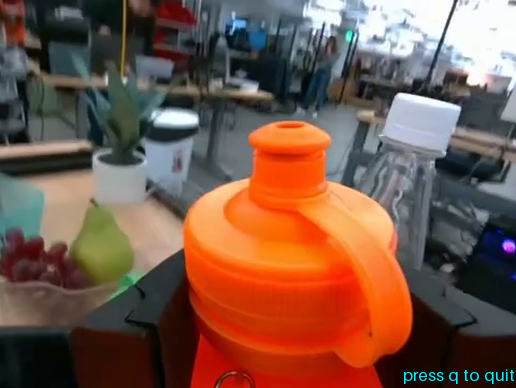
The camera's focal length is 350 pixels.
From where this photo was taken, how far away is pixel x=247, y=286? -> approx. 0.06 m
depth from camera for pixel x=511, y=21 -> approx. 3.67 m
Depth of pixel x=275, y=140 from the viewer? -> approx. 0.07 m
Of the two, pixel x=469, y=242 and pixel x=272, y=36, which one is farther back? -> pixel x=272, y=36
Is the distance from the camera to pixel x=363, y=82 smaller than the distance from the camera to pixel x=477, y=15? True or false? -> false
